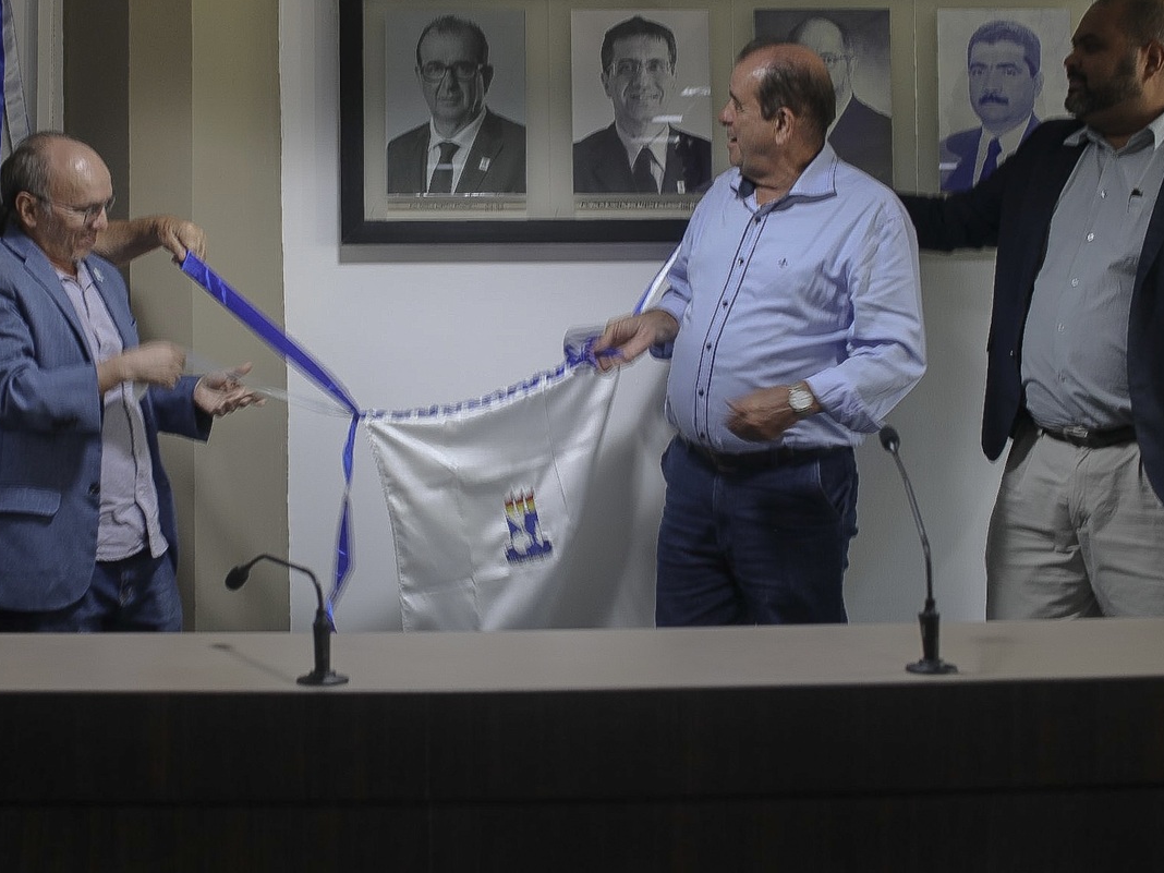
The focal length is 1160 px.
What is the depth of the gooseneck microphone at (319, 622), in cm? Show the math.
Edge pixels: (252, 558), (346, 684)
Physical size parallel to the image plane ≈ 19.0 cm
Size in the image = √((346 - 252)² + (684 - 558)²) = 157 px
Distance from the camera = focal length × physical size / size in the image = 1160 × 19.0 / 157 = 140.4 cm
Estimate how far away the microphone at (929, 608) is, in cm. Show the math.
Edge pixels: (879, 431), (932, 674)
Physical size parallel to the image plane ≈ 30.5 cm
Size in the image = √((932 - 879)² + (674 - 431)²) = 249 px
Distance from the camera = focal length × physical size / size in the image = 1160 × 30.5 / 249 = 142.1 cm
